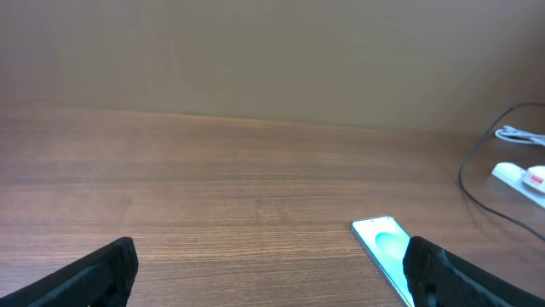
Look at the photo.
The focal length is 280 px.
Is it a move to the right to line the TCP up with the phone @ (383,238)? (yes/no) yes
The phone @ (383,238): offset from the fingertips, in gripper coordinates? right: 14.1 cm; down: 17.8 cm; forward: 19.7 cm
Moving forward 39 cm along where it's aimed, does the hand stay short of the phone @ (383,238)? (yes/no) no
